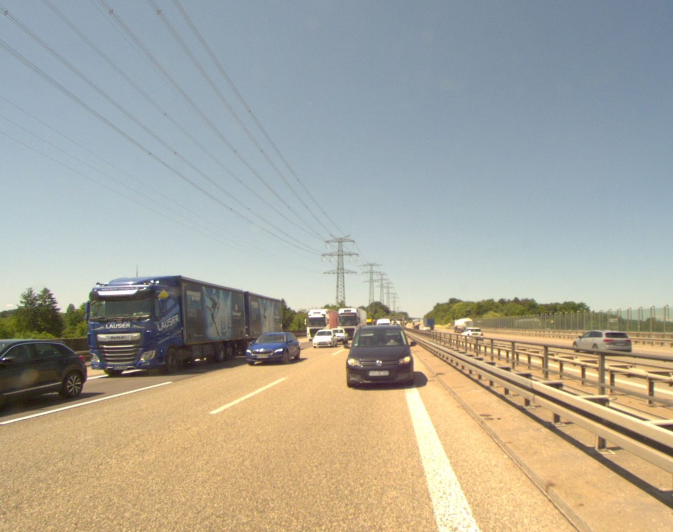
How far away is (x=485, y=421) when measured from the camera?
6.70m

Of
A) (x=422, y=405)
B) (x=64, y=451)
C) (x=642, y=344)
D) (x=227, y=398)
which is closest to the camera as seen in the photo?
(x=64, y=451)

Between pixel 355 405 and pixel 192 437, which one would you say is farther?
pixel 355 405

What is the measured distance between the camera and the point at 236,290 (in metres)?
25.3

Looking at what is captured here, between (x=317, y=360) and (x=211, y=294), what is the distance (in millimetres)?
6123

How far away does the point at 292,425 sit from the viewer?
295 inches

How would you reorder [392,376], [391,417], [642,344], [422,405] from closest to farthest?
[391,417], [422,405], [392,376], [642,344]

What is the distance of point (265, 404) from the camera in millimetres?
9997

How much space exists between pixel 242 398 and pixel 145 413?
2.27 meters

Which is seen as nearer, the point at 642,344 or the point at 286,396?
the point at 286,396

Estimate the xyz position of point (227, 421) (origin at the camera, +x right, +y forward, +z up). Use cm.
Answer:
(-200, 810, -290)

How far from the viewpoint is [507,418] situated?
6803mm

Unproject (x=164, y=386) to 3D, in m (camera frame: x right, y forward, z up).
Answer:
(-5.29, 13.97, -3.82)

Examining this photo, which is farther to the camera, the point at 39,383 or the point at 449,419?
the point at 39,383

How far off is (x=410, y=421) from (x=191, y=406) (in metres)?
5.40

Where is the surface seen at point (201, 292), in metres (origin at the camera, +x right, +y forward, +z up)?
(-6.00, 20.86, -1.30)

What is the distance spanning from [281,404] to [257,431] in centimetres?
252

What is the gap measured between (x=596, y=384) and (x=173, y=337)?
596 inches

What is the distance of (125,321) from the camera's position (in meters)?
16.7

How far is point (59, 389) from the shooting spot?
11181mm

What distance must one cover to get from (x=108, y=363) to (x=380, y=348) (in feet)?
33.1

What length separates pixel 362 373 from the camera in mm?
10532

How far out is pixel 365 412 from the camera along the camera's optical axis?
27.2 feet
